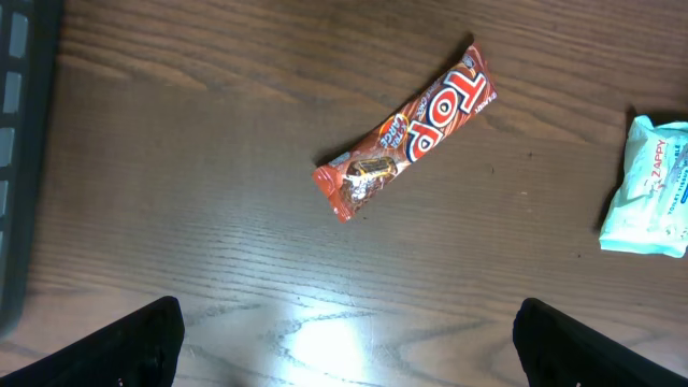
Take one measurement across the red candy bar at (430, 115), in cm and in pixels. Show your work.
True size ≈ 16.8 cm
Edge pixels: (328, 198), (487, 70)
Apparent size = sqrt((487 - 328)^2 + (198 - 70)^2) = 204 px
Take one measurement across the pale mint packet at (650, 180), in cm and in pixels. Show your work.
True size ≈ 11.8 cm
Edge pixels: (642, 252), (656, 127)
Apparent size = sqrt((656 - 642)^2 + (252 - 127)^2) = 126 px
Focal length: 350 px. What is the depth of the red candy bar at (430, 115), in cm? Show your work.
Depth = focal length * true size / apparent size = 350 * 16.8 / 204 = 28.8 cm
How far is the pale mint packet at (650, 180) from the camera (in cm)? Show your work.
Depth = focal length * true size / apparent size = 350 * 11.8 / 126 = 32.8 cm
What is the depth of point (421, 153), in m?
0.28
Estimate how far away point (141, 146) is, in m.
0.29
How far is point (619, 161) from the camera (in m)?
0.33
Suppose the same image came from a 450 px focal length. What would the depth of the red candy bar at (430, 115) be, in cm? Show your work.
Depth = focal length * true size / apparent size = 450 * 16.8 / 204 = 37.1 cm
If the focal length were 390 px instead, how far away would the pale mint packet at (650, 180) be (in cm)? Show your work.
Depth = focal length * true size / apparent size = 390 * 11.8 / 126 = 36.5 cm
